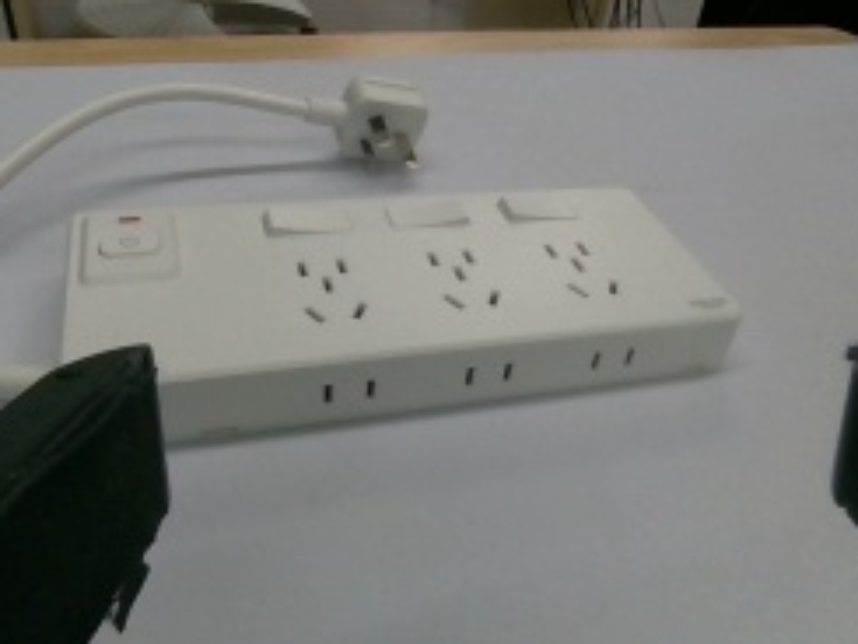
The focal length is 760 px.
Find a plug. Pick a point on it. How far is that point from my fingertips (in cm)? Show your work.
Where the fingertips would meet: at (485, 379), depth ≈ 11.4 cm
Plug: at (379, 124), depth ≈ 33.0 cm
Ahead = object depth - fingertip depth = 33.0 - 11.4 = 21.6 cm
Right of the fingertips ≈ -2.8 cm
Down from the fingertips ≈ -9.7 cm
Straight-line distance = √(ahead² + right² + down²) = √(21.6² + (-2.8)² + (-9.7)²) = 23.8 cm
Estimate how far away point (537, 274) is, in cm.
25.8
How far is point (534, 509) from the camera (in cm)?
21.3
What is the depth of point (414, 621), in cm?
18.3
